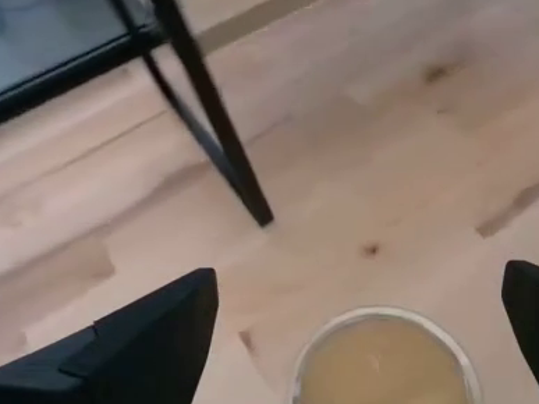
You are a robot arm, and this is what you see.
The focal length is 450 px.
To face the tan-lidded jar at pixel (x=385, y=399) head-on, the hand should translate 0 inches right and 2 inches down.
